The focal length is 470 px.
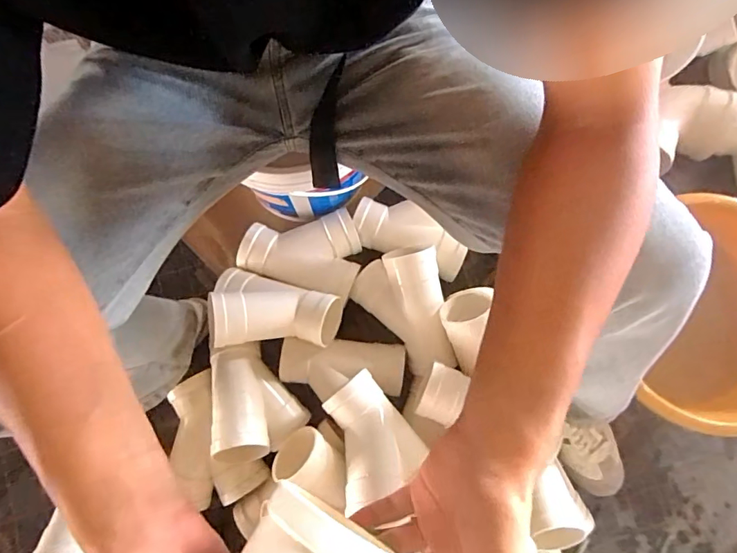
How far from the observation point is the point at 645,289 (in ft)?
1.15

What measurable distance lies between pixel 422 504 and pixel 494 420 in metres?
0.09

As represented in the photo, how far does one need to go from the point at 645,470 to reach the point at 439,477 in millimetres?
678

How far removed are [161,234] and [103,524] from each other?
0.796 ft

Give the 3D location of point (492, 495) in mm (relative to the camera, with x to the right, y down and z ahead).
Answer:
(71, 126, 278)

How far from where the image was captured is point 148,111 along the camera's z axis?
42.3 cm

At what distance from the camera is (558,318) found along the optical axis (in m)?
0.29

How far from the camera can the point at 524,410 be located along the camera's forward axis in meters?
0.29

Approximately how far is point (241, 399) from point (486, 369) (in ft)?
1.55

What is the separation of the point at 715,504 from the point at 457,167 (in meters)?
0.78

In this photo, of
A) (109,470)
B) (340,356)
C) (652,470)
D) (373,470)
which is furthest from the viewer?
(652,470)

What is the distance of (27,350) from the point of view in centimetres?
27.9

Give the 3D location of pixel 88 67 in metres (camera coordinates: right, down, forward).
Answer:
(-0.264, -0.197, 0.434)

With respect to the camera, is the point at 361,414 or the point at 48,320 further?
the point at 361,414

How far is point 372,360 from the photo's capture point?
0.75 meters

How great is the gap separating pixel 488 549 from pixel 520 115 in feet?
1.02

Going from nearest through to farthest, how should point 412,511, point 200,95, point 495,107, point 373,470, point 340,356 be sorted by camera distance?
point 412,511 → point 495,107 → point 200,95 → point 373,470 → point 340,356

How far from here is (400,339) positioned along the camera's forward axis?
784mm

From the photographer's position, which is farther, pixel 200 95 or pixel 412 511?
pixel 200 95

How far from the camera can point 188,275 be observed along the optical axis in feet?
2.71

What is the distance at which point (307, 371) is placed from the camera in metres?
0.74

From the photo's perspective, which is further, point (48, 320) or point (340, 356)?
point (340, 356)

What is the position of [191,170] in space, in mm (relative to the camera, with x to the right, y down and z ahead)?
(-168, -101, 443)
